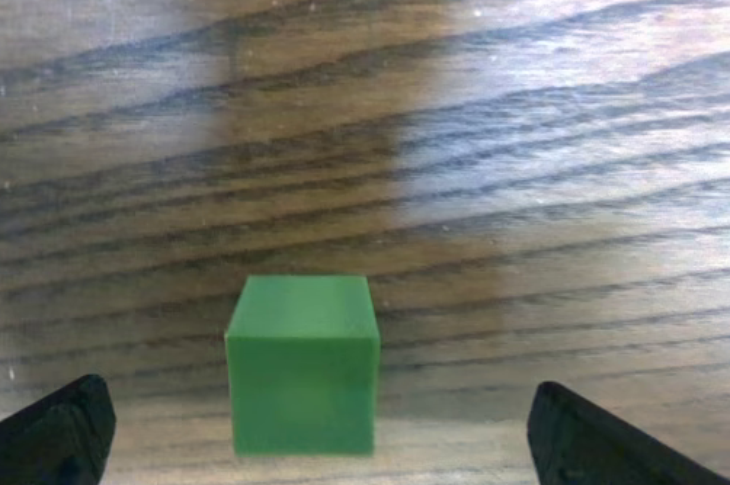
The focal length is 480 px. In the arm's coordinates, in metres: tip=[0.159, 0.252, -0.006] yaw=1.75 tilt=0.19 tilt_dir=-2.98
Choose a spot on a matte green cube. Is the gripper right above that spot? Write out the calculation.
Matte green cube: at (303, 334)
Spot straight below the gripper: (320, 405)
Error right in the image ≈ -0.003 m
Error up in the image ≈ 0.023 m
Image right, in the arm's axes = (cos(yaw), sin(yaw)) = (cos(1.75), sin(1.75)) = (-0.178, 0.984)
Image up, in the arm's axes = (-sin(yaw), cos(yaw)) = (-0.984, -0.178)
Move = error right × image right + error up × image up = -0.003 × (-0.178, 0.984) + 0.023 × (-0.984, -0.178) = (-0.022, -0.007) m
Goal = tip + move = (0.159, 0.252) + (-0.022, -0.007) = (0.137, 0.245) m
Distance to move = √((-0.022)² + (-0.007)²) = 0.023 m
Lined up (within 0.02 m)? 0.023 ≥ 0.02, so no
